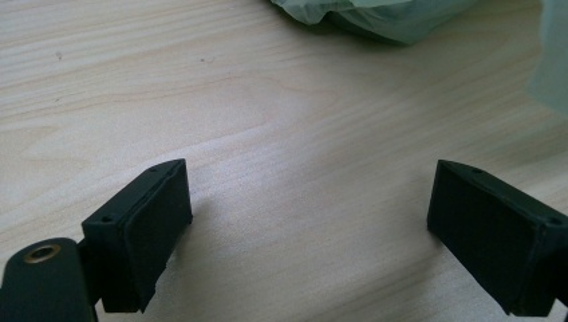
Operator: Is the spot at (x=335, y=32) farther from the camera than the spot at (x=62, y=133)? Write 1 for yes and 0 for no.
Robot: 1
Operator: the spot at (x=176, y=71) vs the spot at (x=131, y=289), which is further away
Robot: the spot at (x=176, y=71)
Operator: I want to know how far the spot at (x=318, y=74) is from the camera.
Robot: 13.4 centimetres
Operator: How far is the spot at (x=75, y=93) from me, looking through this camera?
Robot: 12.9 centimetres
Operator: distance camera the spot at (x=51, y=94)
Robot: 12.9 centimetres
